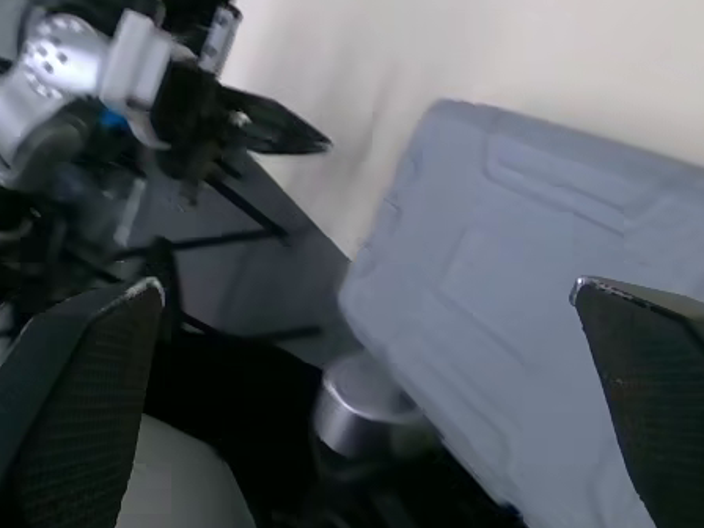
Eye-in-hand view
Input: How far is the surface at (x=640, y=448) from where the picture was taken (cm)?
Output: 8.6 cm
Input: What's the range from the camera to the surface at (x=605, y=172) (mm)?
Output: 216 mm
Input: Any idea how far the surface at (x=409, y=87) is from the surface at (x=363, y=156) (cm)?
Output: 5.0 cm
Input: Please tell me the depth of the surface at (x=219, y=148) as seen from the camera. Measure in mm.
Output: 366 mm
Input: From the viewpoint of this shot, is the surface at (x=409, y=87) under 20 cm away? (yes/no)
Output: no
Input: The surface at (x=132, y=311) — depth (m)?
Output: 0.085 m
